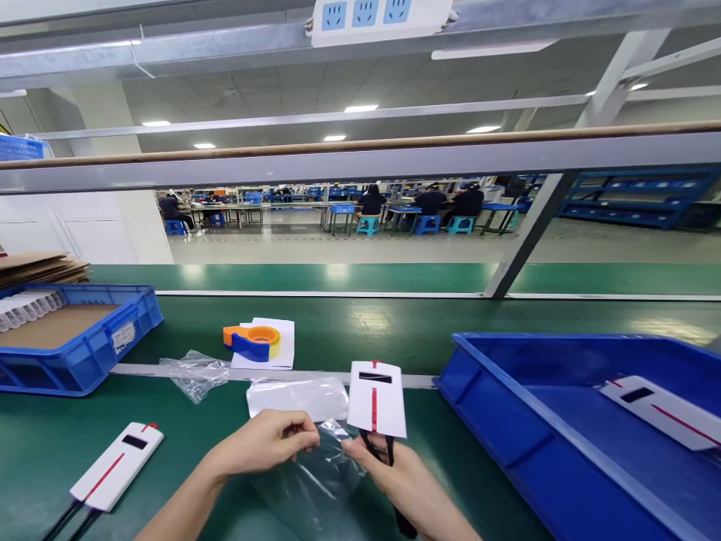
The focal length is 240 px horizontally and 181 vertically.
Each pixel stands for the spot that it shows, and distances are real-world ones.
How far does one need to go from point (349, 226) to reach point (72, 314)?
507.9 centimetres

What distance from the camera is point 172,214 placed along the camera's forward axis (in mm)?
4063

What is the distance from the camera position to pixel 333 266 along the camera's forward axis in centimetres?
559.3

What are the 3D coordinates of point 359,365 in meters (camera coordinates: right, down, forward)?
(-0.003, 0.205, 0.420)

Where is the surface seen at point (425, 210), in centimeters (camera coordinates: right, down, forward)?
(114.3, -154.3, 554.4)

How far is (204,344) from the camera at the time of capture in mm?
714

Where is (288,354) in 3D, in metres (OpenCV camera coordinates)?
(-0.170, 0.281, 0.578)

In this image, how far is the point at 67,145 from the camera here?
968 millimetres

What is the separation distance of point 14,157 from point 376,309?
1.225m

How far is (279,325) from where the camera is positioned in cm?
66.5

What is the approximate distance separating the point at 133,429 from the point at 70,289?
2.016 feet

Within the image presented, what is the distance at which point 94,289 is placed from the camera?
48.7cm

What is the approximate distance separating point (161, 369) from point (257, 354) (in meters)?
0.227

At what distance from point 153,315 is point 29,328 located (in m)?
0.317

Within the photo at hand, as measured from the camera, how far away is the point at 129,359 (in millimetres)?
503

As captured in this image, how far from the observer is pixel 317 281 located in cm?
528.5

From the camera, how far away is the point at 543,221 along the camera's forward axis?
0.992 metres

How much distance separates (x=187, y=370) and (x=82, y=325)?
0.379 m
